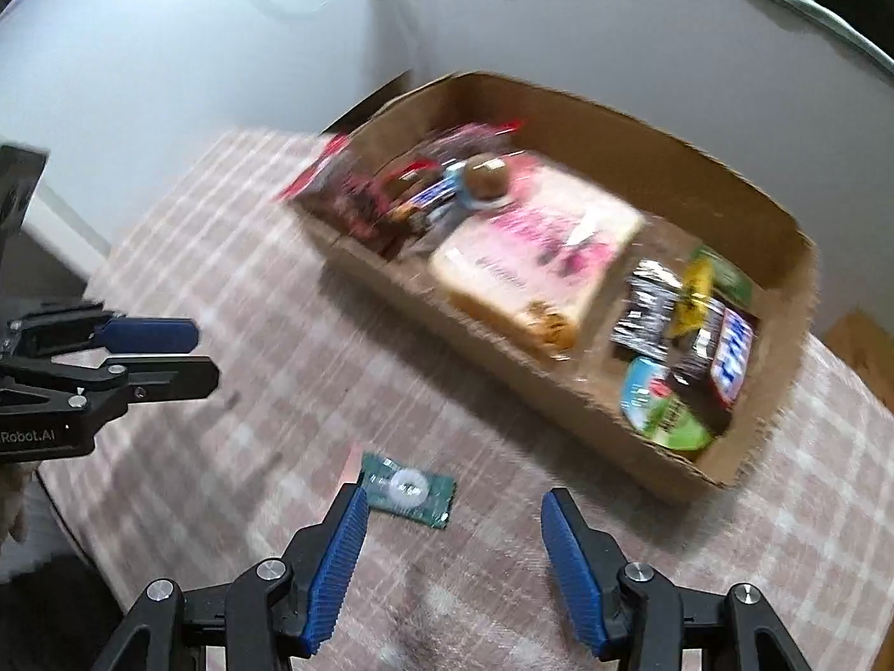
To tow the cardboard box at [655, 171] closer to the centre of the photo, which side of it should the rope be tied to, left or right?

Left

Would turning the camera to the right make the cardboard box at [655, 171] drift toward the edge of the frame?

No

